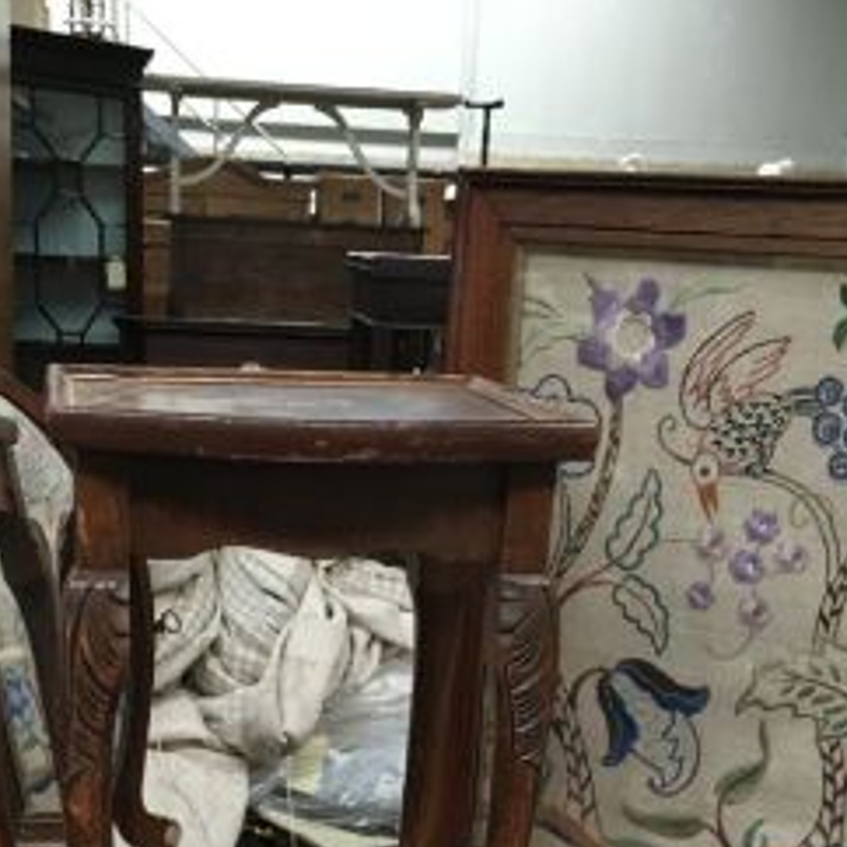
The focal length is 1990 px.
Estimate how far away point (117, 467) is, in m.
1.18
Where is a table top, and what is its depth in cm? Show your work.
Position in the image: (306, 414)
Opposite edges: (54, 407), (593, 428)
Span in pixels = sqrt((593 - 54)^2 + (428 - 407)^2) = 539 px
Actual span ≈ 32.1 cm
Depth = focal length * actual span / span in pixels = 1990 * 32.1 / 539 = 118.5 cm
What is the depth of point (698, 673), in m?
1.45
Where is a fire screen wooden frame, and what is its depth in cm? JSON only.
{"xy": [778, 579], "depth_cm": 141.3}
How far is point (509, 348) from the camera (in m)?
1.46
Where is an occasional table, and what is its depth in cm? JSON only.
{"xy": [313, 502], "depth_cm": 120.0}
